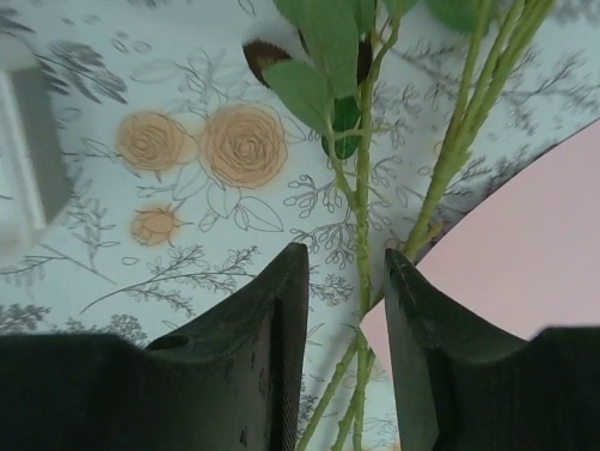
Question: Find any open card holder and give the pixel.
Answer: not in the image

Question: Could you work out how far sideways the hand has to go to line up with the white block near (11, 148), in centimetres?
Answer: left by 11.7

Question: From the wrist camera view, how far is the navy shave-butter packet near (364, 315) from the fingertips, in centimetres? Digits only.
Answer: no navy shave-butter packet in this image

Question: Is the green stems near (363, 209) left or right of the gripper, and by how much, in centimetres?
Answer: right by 0.9

